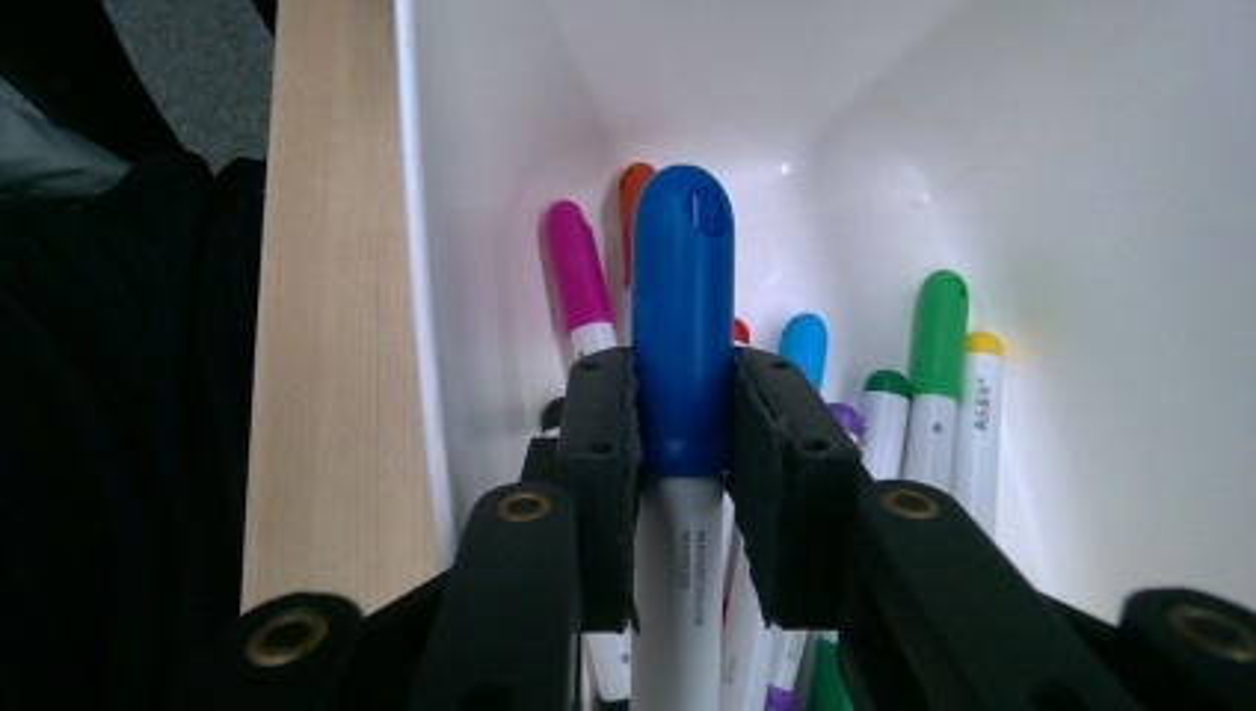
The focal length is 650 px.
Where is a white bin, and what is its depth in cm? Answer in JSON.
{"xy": [1008, 140], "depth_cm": 21.1}
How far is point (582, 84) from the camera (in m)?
0.189
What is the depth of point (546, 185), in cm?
21.1
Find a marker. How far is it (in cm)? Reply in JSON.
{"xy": [940, 330], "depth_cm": 21.5}
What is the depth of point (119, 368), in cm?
26.8
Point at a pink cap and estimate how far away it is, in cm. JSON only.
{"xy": [570, 235], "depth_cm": 21.3}
